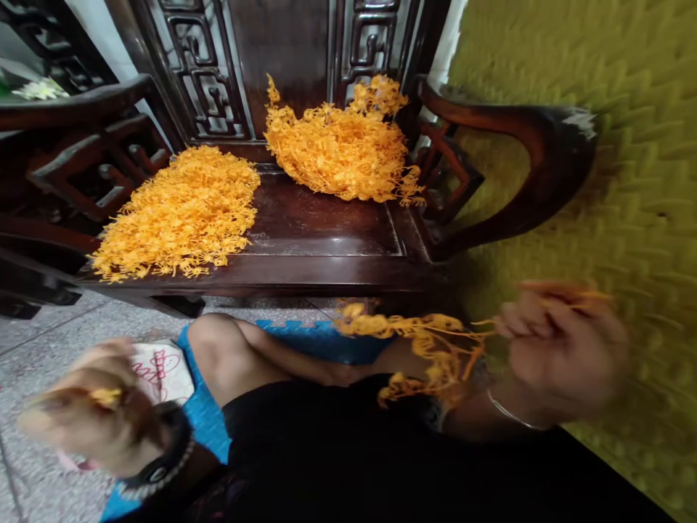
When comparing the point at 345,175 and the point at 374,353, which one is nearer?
the point at 345,175

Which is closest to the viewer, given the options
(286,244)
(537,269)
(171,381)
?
(537,269)

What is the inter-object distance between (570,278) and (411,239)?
8.79 inches

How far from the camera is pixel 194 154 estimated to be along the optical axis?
483 millimetres

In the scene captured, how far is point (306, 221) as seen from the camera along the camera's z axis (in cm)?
46.5

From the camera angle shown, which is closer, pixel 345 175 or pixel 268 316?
pixel 345 175

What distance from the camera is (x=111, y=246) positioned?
0.332 meters

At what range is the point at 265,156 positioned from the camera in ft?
1.933

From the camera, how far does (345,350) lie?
602 mm

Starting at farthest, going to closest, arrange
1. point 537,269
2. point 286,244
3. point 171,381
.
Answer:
point 171,381
point 286,244
point 537,269

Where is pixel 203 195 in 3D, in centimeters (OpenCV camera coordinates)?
(-24.4, -14.6, 35.5)

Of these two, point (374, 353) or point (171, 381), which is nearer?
point (171, 381)

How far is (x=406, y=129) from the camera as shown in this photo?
1.724ft

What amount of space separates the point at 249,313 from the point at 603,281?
2.256 feet

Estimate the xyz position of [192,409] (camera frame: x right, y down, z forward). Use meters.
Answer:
(-0.351, 0.441, 0.486)

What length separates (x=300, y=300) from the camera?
0.695m

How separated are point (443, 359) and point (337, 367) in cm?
31.3

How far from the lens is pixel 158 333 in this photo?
22.74 inches

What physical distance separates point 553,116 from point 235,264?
1.423ft

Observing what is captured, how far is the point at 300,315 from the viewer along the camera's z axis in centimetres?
65.8

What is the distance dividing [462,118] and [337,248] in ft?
0.988

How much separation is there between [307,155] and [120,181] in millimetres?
354

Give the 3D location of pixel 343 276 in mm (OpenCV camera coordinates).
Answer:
(-10, 33, 381)
